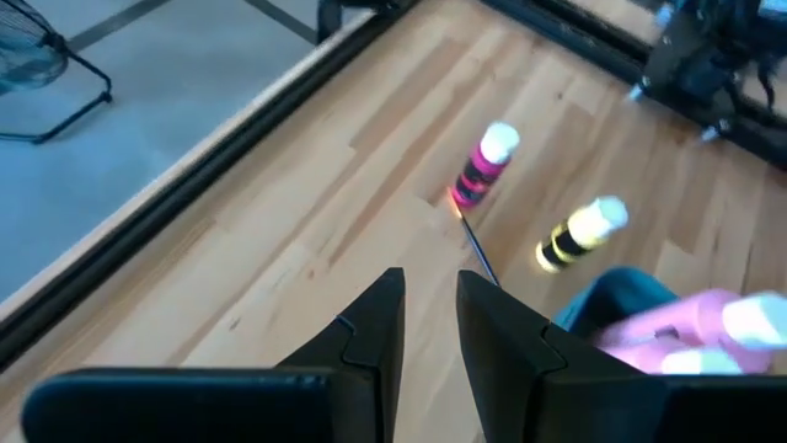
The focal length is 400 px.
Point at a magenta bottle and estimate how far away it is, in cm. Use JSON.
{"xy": [493, 153], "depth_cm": 33.4}
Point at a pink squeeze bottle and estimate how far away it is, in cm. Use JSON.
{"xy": [715, 319], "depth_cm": 23.0}
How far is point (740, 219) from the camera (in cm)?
46.0
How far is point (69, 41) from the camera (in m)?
1.481
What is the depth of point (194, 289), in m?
0.332
